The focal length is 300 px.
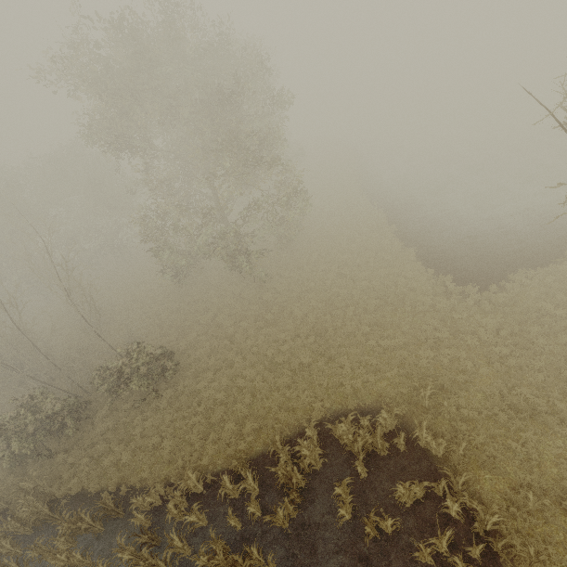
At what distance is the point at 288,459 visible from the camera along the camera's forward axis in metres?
12.5

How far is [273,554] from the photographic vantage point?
9742mm

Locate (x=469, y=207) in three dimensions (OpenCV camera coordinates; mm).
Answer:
(15404, -6280, 24712)

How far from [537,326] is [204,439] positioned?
17.2 meters

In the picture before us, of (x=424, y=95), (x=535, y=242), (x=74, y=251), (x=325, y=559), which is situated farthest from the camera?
(x=424, y=95)

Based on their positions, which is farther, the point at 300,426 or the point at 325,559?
the point at 300,426

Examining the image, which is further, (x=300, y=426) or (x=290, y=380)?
(x=290, y=380)

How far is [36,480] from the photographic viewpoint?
1473cm

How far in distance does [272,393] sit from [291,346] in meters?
3.19

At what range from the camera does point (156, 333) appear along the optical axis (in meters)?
23.3

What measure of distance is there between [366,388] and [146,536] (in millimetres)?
10618

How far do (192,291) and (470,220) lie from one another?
77.6 ft

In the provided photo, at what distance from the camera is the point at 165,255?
2159cm

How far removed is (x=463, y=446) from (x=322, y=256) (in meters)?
16.9

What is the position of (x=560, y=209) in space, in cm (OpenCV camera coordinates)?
(1944, -519, 2092)

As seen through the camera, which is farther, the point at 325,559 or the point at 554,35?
the point at 554,35

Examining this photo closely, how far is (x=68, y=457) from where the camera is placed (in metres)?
15.9

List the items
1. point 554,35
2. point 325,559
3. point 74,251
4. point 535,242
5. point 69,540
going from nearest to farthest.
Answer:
1. point 325,559
2. point 69,540
3. point 535,242
4. point 74,251
5. point 554,35

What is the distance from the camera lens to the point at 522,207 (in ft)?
73.6

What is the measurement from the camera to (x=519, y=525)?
9.10 metres

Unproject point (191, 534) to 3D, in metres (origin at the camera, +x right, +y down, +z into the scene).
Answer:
(-3.66, 10.06, 11.68)
